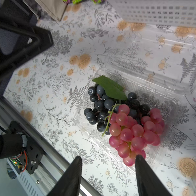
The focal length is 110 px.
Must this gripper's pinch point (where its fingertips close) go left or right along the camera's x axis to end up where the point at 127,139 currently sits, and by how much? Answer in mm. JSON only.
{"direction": "right", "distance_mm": 35}

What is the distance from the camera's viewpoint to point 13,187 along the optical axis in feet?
1.18

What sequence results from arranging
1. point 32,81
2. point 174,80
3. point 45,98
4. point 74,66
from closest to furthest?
point 174,80
point 74,66
point 45,98
point 32,81

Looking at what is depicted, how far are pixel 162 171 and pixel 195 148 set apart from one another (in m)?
0.07

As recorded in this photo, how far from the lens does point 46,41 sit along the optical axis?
0.13 meters

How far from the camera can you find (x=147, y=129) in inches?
6.46

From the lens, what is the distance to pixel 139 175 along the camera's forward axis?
0.224 feet

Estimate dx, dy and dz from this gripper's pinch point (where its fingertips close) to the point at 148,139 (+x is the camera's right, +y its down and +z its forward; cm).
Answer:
(6.4, 0.3, 5.7)

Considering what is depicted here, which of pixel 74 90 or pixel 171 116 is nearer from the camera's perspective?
pixel 171 116

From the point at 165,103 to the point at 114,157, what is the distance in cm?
15.0

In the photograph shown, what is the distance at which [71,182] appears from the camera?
71mm

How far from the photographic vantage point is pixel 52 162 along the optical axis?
31.2cm

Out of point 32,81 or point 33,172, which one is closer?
point 33,172

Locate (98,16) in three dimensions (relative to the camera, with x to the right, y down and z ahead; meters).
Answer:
(0.002, -0.240, 0.348)

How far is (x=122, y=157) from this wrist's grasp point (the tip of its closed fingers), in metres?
0.08

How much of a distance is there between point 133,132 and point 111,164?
0.373ft

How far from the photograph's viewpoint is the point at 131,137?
159 mm

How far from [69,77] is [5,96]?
0.35 metres

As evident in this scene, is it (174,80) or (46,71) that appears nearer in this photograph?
(174,80)

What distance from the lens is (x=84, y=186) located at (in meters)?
0.25

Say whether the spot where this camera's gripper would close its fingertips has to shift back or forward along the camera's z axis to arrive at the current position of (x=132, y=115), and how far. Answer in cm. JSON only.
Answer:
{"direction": "forward", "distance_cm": 9.7}

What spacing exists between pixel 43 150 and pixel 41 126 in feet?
0.22

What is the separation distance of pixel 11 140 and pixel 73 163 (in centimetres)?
34.6

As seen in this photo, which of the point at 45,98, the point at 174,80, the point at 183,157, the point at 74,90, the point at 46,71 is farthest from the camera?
the point at 46,71

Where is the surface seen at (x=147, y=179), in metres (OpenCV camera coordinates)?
(0.029, 0.044, 0.061)

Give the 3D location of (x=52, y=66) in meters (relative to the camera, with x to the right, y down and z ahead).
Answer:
(-0.160, -0.105, 0.403)

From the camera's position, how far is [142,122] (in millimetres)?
183
